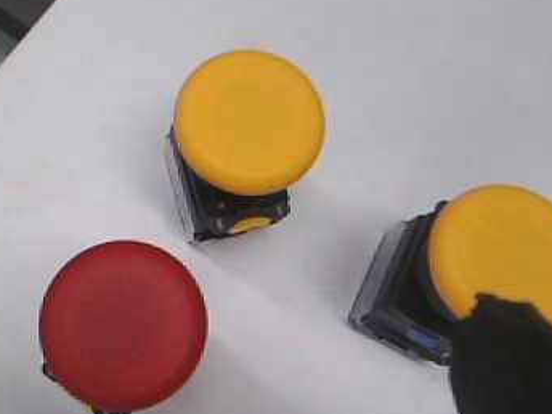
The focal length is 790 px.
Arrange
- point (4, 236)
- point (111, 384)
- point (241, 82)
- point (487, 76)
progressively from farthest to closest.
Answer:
point (487, 76) → point (4, 236) → point (241, 82) → point (111, 384)

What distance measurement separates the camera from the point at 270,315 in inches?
10.15

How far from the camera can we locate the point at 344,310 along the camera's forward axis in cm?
26.3

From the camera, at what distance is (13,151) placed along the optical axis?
0.255 m

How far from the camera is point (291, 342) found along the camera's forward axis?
257 mm

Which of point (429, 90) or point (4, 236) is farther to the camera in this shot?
point (429, 90)

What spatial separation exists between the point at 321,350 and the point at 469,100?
0.347ft

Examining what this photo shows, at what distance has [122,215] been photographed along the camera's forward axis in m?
0.256

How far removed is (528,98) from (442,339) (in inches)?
4.35

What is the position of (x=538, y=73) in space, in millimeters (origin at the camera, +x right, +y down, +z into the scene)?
(95, -49, 301)

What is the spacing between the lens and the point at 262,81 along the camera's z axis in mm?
196

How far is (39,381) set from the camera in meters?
0.239

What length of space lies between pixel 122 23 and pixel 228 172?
0.111 metres

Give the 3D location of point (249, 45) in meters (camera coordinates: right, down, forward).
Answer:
(-0.009, -0.058, 0.281)

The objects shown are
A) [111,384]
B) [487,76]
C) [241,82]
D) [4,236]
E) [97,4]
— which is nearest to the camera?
[111,384]

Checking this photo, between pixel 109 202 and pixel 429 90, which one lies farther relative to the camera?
pixel 429 90

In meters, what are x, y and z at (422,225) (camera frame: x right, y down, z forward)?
(0.042, 0.005, 0.236)

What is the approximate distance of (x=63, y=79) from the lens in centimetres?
26.4

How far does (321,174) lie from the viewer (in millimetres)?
274

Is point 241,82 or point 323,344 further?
point 323,344

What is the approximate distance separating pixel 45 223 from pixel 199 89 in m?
0.087

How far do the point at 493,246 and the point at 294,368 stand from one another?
0.085 meters

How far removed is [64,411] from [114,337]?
0.077m
